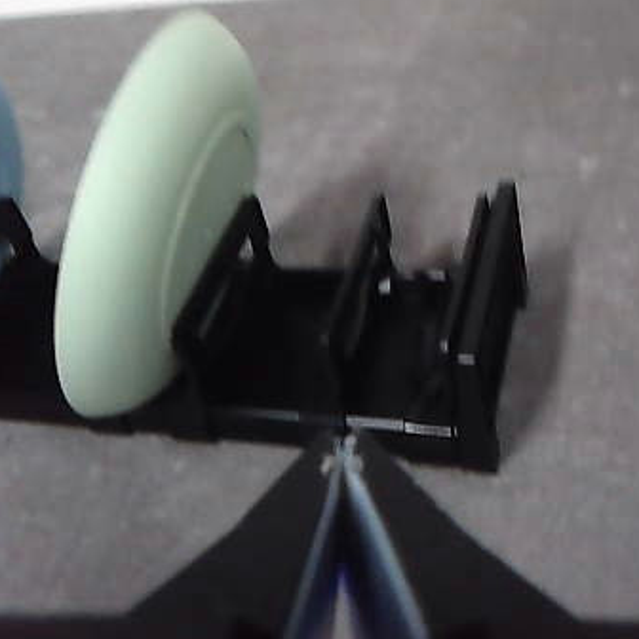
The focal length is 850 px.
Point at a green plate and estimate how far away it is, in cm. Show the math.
Location: (154, 271)
Opposite edges: (70, 406), (231, 32)
Size in pixels = √((231 − 70)² + (406 − 32)²) = 407 px
Actual size ≈ 18.1 cm
Distance from the camera = focal length × actual size ÷ size in pixels = 850 × 18.1 ÷ 407 = 37.8 cm
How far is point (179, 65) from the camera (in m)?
0.347
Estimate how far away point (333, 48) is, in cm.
72.4
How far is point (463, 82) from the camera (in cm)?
63.9
